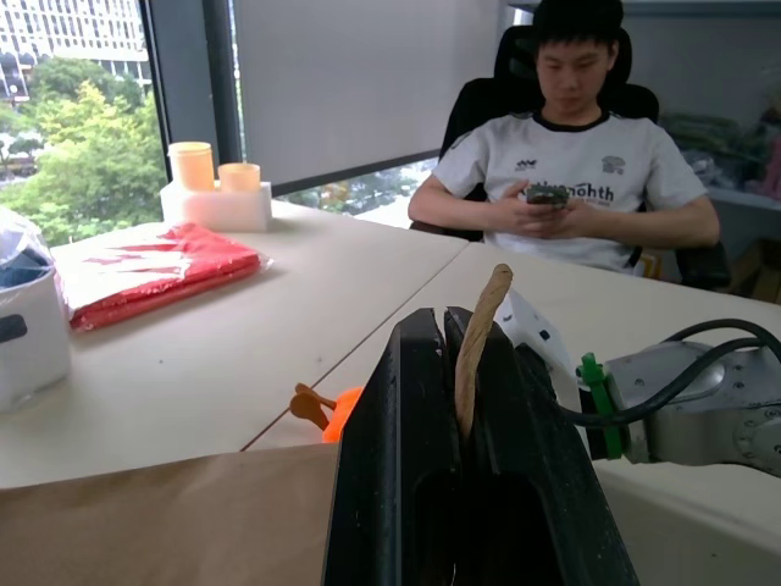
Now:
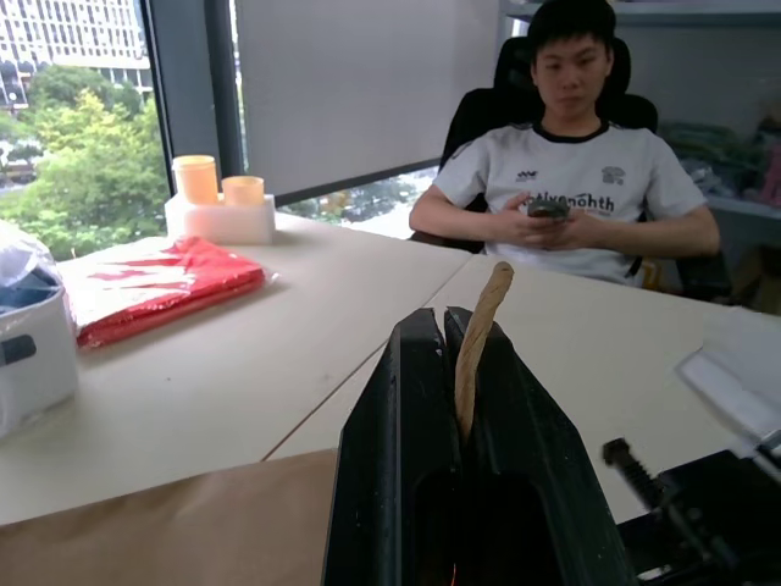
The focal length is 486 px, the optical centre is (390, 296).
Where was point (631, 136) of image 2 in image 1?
[632, 125]
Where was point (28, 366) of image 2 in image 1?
[19, 346]
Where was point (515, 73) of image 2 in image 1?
[515, 62]
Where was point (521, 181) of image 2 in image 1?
[520, 170]
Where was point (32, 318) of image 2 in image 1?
[22, 297]
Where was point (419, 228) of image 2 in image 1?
[417, 218]
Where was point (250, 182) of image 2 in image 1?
[247, 169]
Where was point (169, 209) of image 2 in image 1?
[165, 195]
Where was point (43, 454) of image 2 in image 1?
[33, 433]
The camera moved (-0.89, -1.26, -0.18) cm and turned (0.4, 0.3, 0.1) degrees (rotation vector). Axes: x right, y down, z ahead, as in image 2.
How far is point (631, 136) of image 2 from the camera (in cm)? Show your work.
In image 1: (632, 125)
Lens distortion: small
With the camera's turn undone = (632, 125) rotated by (-0.4, -0.3, -0.1) degrees = (628, 129)
Parallax in y = 129 - 136 = -7 px, too small to triangulate
Estimated depth ≈ 97.4 cm
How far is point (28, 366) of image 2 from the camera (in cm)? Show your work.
In image 1: (19, 346)
Lens distortion: small
With the camera's turn undone = (19, 346) rotated by (-0.4, -0.3, -0.1) degrees = (15, 350)
Parallax in y = 350 - 366 = -16 px
Pixels from centre = 350 - 296 = 54 px
Depth = (focal length × move down - pixels from centre × move ahead) / parallax = (486 × (-1.26) - 54 × (-0.18)) / (-16) = (-612.36 - (-9.72)) / (-16) = -602.64 / (-16) = 37.7 cm
